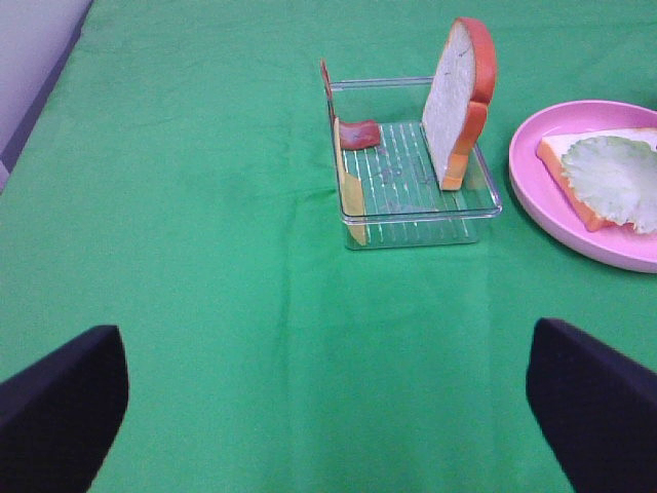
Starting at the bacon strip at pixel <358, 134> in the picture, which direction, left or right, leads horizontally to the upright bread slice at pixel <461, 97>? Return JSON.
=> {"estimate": "right"}
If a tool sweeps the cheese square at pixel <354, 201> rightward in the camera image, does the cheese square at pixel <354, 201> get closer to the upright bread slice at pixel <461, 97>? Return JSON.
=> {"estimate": "yes"}
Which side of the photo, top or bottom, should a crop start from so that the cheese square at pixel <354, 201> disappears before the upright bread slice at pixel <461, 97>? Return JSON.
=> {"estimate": "bottom"}
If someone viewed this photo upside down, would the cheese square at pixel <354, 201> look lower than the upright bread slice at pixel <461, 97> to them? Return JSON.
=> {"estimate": "no"}
